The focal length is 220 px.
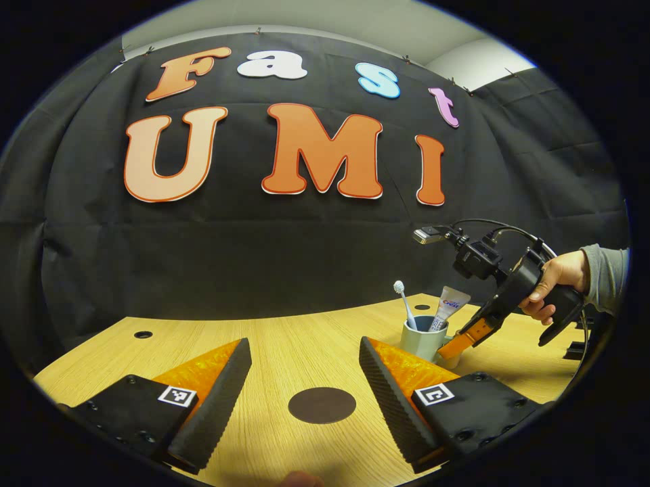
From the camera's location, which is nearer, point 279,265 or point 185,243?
point 185,243

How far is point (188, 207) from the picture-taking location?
499 mm

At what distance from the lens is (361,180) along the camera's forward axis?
0.675 meters

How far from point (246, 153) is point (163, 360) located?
2.122 feet

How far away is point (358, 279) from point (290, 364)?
42.0cm

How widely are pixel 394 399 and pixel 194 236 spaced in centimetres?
60.3

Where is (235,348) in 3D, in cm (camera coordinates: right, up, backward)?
(-5.6, -7.7, -11.4)

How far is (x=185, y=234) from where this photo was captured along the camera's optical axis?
506 mm

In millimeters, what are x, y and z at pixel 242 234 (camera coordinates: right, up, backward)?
(-229, 30, -568)

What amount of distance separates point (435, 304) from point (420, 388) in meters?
0.827

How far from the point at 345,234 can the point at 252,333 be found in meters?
0.442

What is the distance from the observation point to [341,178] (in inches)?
25.64

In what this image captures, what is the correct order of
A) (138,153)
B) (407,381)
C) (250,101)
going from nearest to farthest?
1. (407,381)
2. (138,153)
3. (250,101)

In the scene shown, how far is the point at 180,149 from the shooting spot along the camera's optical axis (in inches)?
18.08

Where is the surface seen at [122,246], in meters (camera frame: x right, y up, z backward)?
(-0.590, -0.006, -0.430)

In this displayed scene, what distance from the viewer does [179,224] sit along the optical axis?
0.496m

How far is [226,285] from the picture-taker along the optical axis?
22.57 inches

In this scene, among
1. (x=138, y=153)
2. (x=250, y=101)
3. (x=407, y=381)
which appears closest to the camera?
(x=407, y=381)

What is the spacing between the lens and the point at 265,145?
0.550m

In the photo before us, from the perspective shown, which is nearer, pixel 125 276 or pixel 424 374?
pixel 424 374

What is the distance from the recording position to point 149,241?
0.467 metres

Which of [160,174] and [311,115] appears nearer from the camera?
[160,174]

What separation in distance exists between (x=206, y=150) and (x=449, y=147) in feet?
3.351
